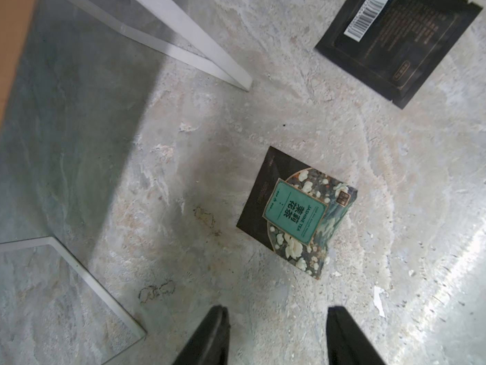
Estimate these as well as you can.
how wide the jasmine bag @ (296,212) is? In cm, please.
~8.3 cm.
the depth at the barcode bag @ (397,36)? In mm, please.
~181 mm.
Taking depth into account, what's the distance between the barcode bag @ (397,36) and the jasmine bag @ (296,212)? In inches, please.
~6.1 in.
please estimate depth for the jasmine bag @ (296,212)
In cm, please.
~20.5 cm.
